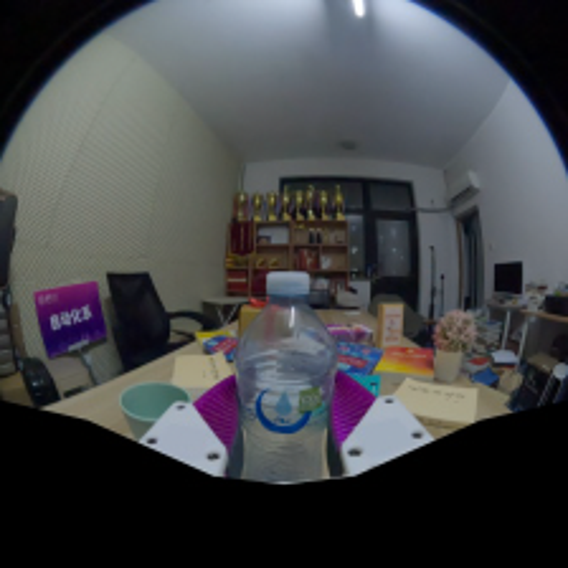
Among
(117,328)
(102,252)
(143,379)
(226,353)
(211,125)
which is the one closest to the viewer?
(143,379)

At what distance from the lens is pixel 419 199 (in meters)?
3.123

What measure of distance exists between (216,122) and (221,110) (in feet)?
0.949

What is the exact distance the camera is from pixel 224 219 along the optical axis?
123.44 inches

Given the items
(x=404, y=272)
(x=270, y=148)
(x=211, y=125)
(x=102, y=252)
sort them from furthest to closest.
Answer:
(x=404, y=272) → (x=270, y=148) → (x=211, y=125) → (x=102, y=252)

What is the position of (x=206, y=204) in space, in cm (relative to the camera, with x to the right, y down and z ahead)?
(-101.5, -101.4, 260.7)

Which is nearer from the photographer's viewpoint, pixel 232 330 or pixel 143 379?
pixel 143 379

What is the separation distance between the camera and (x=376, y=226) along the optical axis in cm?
331.9

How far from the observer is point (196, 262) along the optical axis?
254.5cm

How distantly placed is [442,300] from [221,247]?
348.7cm

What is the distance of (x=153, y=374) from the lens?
1.386 ft

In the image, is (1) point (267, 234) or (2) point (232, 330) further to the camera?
(1) point (267, 234)

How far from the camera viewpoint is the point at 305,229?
126.78 inches

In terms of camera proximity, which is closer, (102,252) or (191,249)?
(102,252)

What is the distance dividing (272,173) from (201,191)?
149.5cm

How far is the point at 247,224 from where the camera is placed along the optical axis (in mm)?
3286

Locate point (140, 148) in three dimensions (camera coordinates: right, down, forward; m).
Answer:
(-1.257, -1.168, 1.323)

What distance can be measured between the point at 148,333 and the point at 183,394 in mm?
1414

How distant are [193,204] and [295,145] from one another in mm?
1828

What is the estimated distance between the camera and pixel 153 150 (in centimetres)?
149.1

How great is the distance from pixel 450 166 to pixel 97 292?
5036 millimetres

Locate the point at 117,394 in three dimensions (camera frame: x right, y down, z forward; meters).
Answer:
(-0.327, 0.218, 0.291)

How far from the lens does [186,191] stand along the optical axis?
7.068 feet
